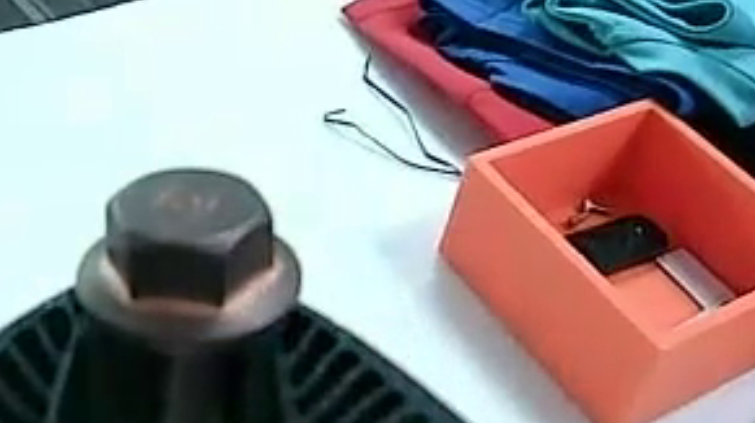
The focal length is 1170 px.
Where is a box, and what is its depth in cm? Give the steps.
Location: (623, 341)
Opposite edges: (533, 136), (746, 368)
Apparent span = sqrt((746 - 533)^2 + (368 - 136)^2) = 315 px
True span ≈ 11.4 cm
Depth = focal length * true span / apparent span = 1170 * 11.4 / 315 = 42.3 cm
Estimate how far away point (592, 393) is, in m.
0.419
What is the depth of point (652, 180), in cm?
49.6
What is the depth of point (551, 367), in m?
0.436
